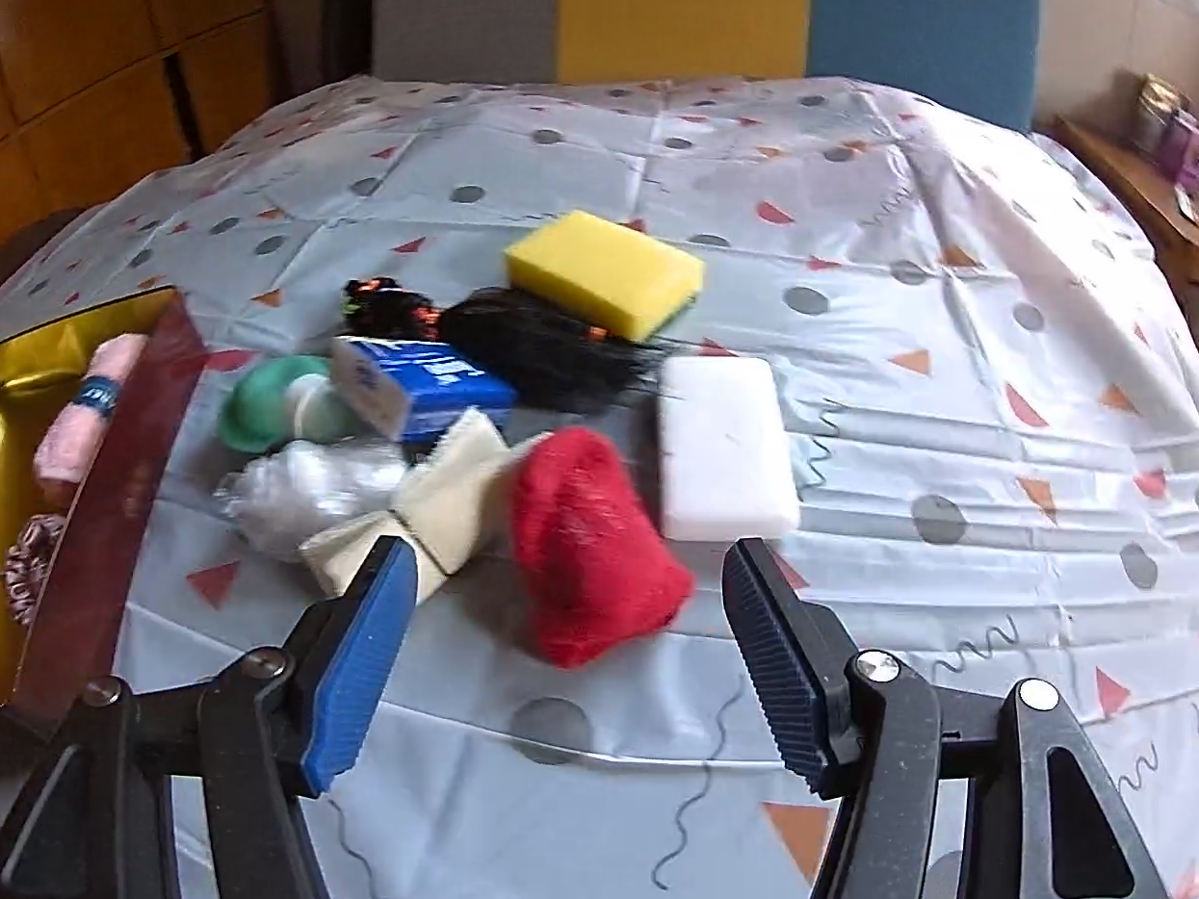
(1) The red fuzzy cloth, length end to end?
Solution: 0.074 metres or so.
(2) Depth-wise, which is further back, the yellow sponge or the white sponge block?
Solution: The yellow sponge is further away.
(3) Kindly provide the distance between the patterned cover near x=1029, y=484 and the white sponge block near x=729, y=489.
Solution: ~0.180 metres
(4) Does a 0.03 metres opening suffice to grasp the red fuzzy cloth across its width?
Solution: no
